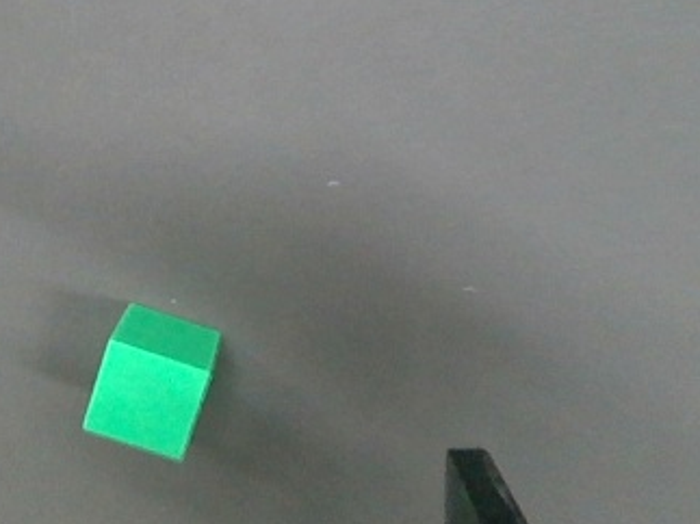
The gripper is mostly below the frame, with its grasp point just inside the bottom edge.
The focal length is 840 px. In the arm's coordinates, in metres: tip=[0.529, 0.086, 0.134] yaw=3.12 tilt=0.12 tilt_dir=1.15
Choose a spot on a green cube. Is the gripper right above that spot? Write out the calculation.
Green cube: at (159, 360)
Where the gripper would land: (263, 289)
Gap right in the image ~ -0.033 m
Gap up in the image ~ -0.013 m
Image right, in the arm's axes = (cos(yaw), sin(yaw)) = (cos(3.12), sin(3.12)) = (-1.000, 0.022)
Image up, in the arm's axes = (-sin(yaw), cos(yaw)) = (-0.022, -1.000)
Move = gap right * image right + gap up * image up = -0.033 * (-1.000, 0.022) + (-0.013) * (-0.022, -1.000) = (0.033, 0.012) m
Target = tip + move = (0.529, 0.086) + (0.033, 0.012) = (0.562, 0.098) m
Distance to move = sqrt(0.033**2 + 0.012**2) = 0.035 m
Lined up (within 0.02 m)? 0.035 >= 0.02, so no
